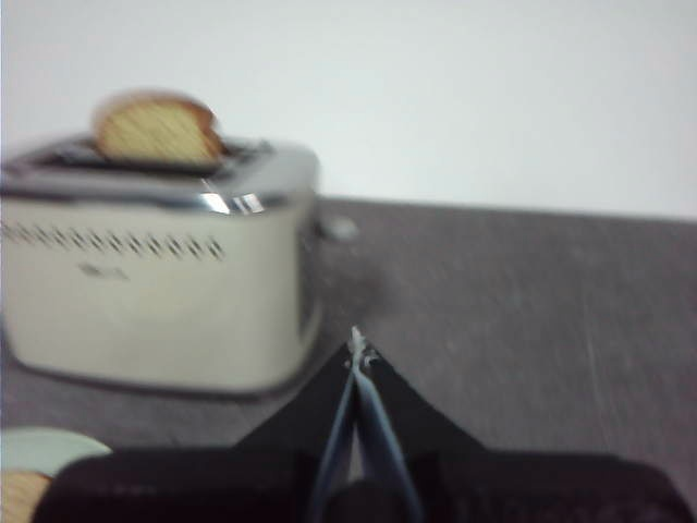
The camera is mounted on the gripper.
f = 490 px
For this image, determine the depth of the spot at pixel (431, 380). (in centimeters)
42.0
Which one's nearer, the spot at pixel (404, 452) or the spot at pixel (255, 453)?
spot at pixel (255, 453)
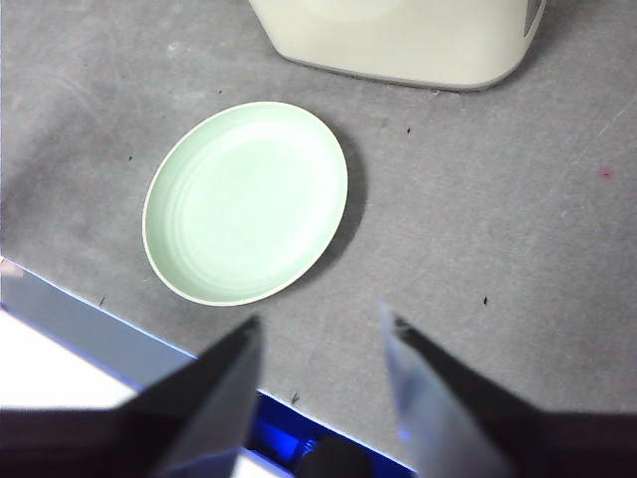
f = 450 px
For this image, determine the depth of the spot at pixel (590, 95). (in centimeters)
36.1
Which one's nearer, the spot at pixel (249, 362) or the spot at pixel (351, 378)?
spot at pixel (249, 362)
